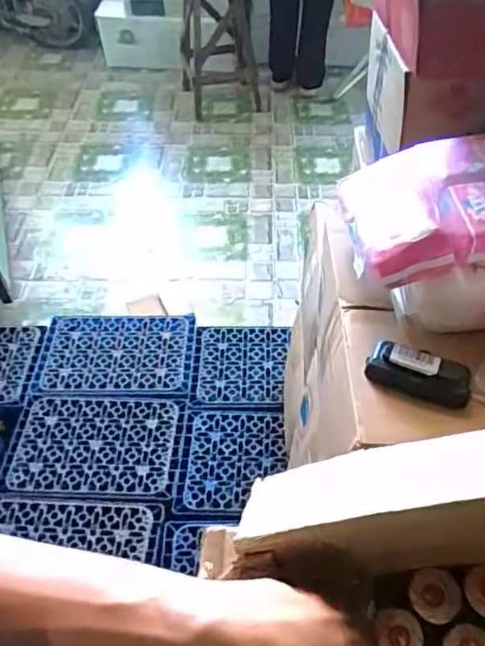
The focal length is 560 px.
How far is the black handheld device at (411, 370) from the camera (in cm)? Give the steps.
Endpoints: (366, 358), (470, 395)
Physical size ≈ 11.7 cm
Apparent size = √((470 - 366)² + (395 - 358)²) = 110 px
Distance from the camera = focal length · physical size / apparent size = 560 · 11.7 / 110 = 59.6 cm
